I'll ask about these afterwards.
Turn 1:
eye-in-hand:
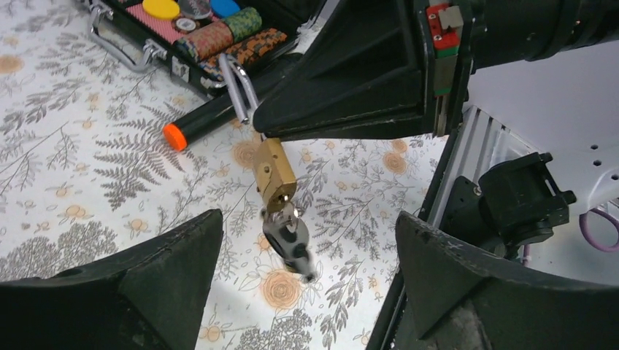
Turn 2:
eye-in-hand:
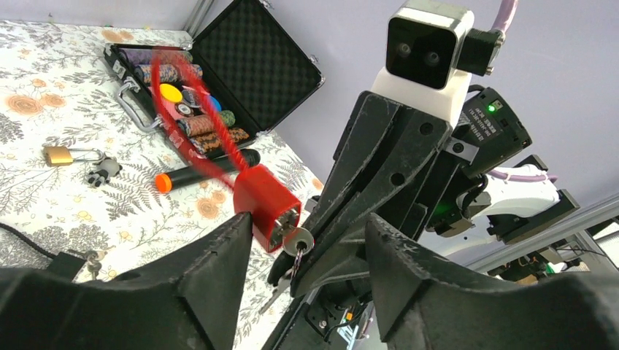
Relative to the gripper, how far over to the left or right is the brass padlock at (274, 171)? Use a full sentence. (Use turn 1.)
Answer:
The lateral shift required before the jaws line up with the brass padlock at (274, 171) is 15 mm left.
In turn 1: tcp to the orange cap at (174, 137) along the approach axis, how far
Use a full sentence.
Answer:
Moving straight along its axis, the tool tip reaches the level of the orange cap at (174, 137) after 180 mm.
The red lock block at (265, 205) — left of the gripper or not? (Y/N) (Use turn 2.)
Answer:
Y
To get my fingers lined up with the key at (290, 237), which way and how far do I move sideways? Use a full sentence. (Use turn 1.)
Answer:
Measured left/right from the fingertips, the key at (290, 237) sits 7 mm left.
